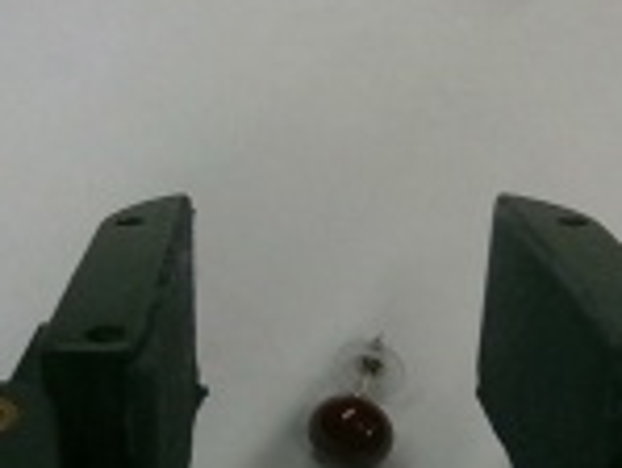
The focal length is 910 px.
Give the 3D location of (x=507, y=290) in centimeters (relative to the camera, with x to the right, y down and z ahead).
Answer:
(2.2, 0.6, 10.1)

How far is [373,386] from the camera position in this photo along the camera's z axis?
13.2 cm

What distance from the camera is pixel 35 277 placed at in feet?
0.45

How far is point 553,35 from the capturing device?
16.6 centimetres

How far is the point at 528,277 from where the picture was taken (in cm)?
9.5

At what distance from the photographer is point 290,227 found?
14.5 cm

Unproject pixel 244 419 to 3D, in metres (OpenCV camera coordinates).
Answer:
(-0.010, 0.027, 0.128)

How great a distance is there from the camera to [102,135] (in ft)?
0.50

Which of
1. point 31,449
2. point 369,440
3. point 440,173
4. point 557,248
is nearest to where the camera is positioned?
point 31,449

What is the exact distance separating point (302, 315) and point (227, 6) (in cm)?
6.2

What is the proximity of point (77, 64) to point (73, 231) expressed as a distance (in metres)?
0.03

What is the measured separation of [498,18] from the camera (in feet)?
0.55

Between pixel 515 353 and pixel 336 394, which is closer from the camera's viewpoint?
pixel 515 353

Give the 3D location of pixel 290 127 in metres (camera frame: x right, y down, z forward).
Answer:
(-0.004, -0.018, 0.154)

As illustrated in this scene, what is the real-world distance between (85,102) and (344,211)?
0.05 m

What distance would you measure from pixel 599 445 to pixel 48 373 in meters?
0.05

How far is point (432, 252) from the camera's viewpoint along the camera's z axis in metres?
0.14

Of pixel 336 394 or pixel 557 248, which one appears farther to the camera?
pixel 336 394

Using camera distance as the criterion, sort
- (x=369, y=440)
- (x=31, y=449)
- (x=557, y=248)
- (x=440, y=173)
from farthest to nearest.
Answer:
(x=440, y=173) > (x=369, y=440) > (x=557, y=248) > (x=31, y=449)

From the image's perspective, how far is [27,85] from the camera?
15.7 centimetres

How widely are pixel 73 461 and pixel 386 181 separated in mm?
87

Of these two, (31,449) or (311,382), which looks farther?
(311,382)

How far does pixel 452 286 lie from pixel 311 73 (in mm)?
46
